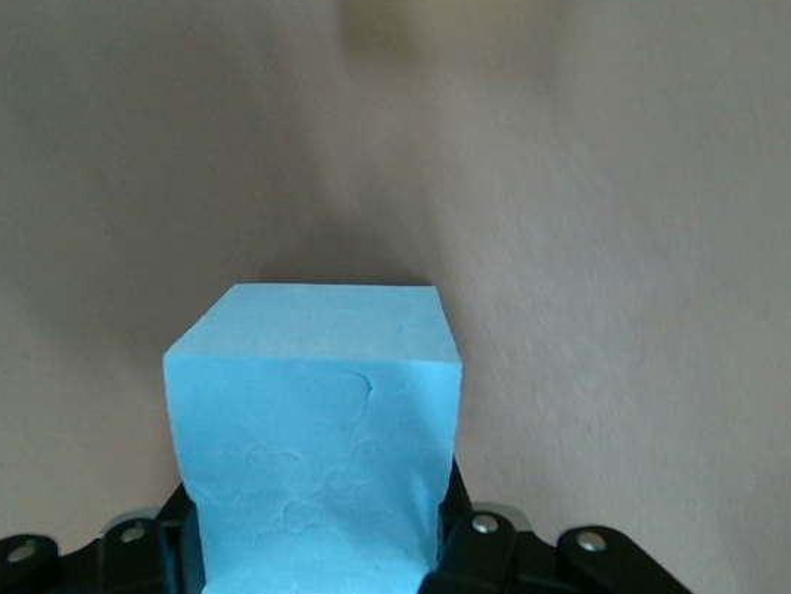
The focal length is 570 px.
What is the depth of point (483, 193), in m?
0.17
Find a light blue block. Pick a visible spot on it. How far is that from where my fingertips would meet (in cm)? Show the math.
Where the fingertips would meet: pixel (326, 472), depth ≈ 16.4 cm
Light blue block: pixel (313, 394), depth ≈ 11.5 cm
Ahead = object depth − fingertip depth = 11.5 − 16.4 = -4.9 cm
Right of the fingertips ≈ 0.0 cm
Down from the fingertips ≈ -3.4 cm
Total distance = √(ahead² + right² + down²) = √((-4.9)² + 0.0² + (-3.4)²) = 6.0 cm
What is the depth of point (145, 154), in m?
0.18
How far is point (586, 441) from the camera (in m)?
0.19
